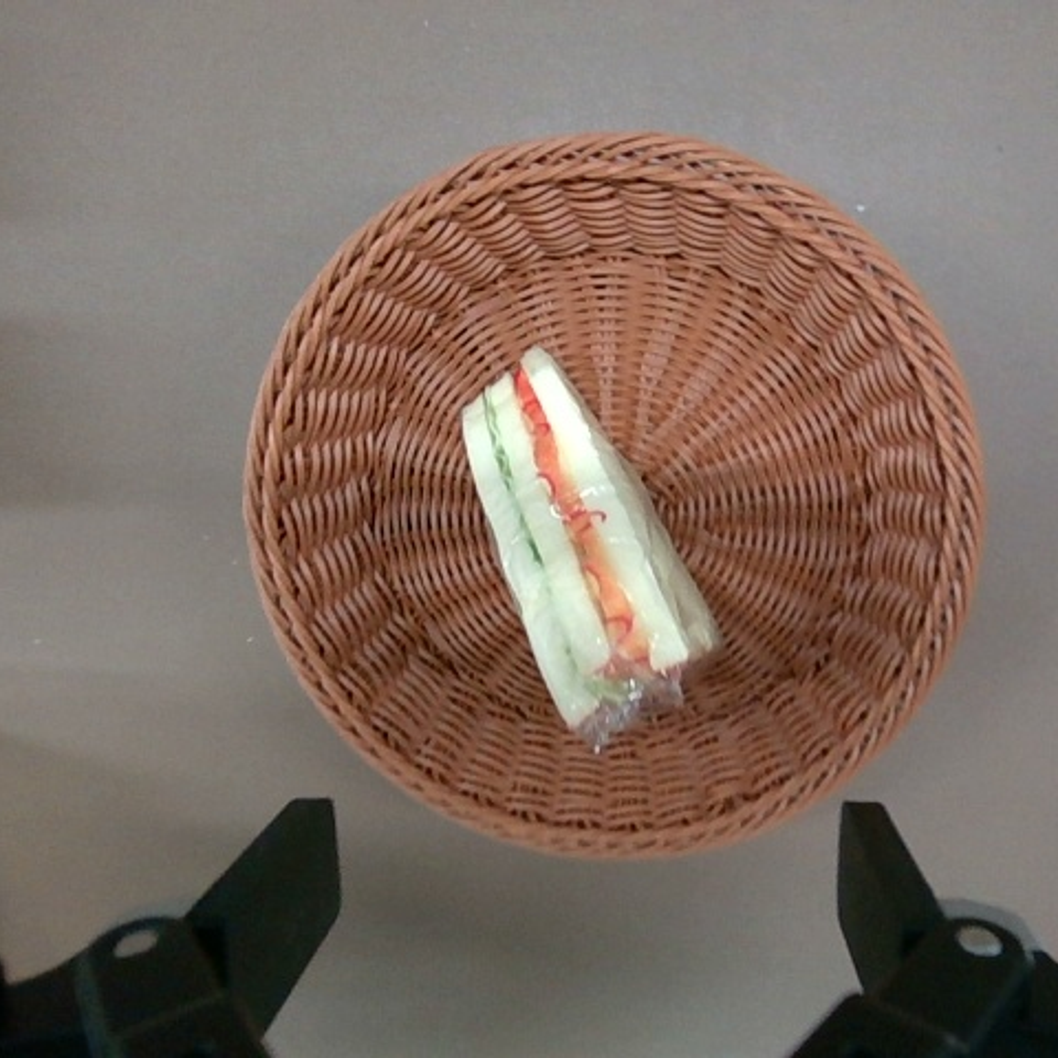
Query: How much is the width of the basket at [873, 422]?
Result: Close to 287 mm.
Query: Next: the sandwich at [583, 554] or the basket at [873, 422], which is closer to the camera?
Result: I'd say the sandwich.
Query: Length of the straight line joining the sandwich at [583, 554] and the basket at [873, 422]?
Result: My estimate is 143 mm.
